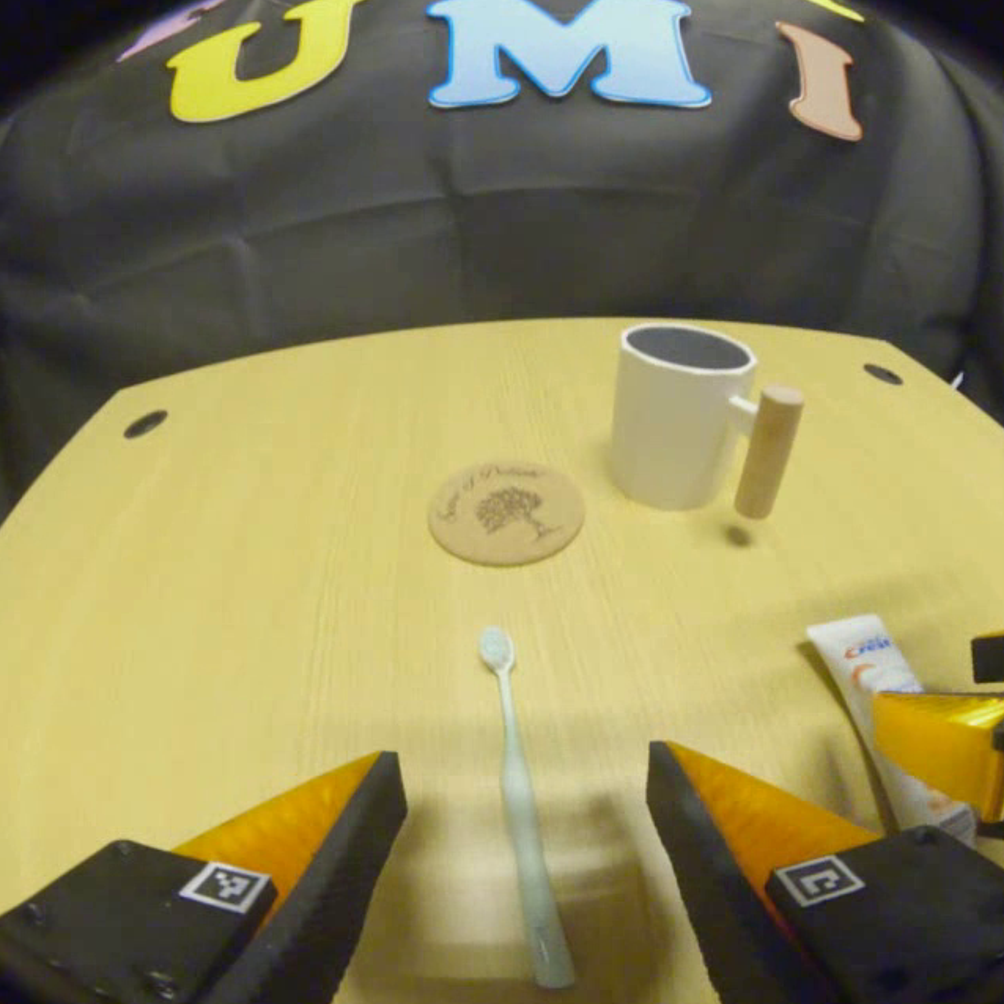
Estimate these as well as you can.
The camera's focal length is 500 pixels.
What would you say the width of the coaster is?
Close to 0.097 meters.
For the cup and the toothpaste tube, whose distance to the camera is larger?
The cup, I'd say.
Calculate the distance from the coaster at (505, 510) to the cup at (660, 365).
approx 0.136 meters
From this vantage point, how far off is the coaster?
I'd say 0.313 meters.
